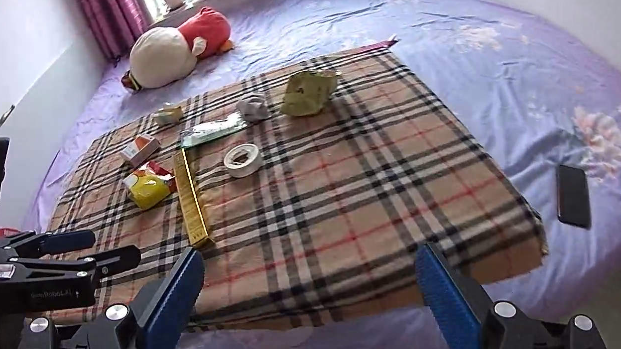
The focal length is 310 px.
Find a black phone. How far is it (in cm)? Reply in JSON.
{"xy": [571, 179], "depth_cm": 46.7}
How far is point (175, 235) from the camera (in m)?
0.268
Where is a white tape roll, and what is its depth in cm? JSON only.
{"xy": [242, 159], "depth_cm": 32.3}
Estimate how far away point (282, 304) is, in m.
0.200
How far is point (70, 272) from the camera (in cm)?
12.9
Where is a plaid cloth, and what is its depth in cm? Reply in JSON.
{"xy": [316, 238], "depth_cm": 23.3}
